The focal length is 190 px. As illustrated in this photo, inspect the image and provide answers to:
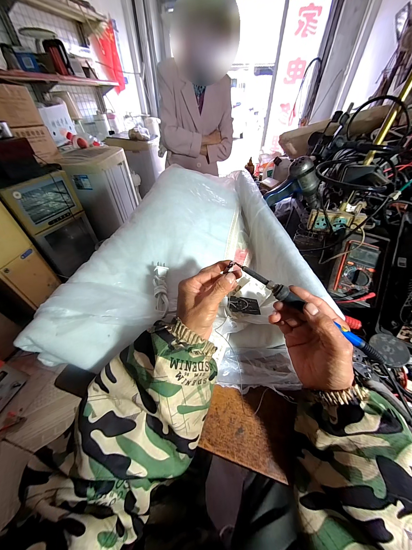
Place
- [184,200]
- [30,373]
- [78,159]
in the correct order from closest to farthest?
1. [184,200]
2. [30,373]
3. [78,159]

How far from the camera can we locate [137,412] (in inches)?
9.77

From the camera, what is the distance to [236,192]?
597 millimetres

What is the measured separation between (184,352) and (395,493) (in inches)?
10.07

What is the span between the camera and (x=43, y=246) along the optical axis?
4.044ft

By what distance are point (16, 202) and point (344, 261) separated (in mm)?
1555

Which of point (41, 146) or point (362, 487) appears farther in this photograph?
point (41, 146)

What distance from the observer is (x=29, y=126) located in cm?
135.2

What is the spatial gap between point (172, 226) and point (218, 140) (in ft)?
2.844

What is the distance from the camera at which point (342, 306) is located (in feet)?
1.499

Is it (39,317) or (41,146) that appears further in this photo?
(41,146)

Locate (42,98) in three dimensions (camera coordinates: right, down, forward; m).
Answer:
(-1.379, -1.484, 1.586)

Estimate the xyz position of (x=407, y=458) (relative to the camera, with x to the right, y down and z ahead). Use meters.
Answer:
(0.207, 0.188, 0.193)

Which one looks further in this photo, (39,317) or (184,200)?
(184,200)

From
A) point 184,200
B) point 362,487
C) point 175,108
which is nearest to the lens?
point 362,487

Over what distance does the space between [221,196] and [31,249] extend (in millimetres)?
1277

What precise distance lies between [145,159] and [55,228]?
120.1 centimetres

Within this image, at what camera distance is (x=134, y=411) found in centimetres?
24.8

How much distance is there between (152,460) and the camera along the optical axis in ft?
0.774

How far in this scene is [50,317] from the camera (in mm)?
295

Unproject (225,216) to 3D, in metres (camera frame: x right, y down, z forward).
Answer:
(0.053, -0.161, 0.519)

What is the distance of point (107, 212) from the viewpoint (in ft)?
5.112

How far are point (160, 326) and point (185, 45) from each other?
3.633ft
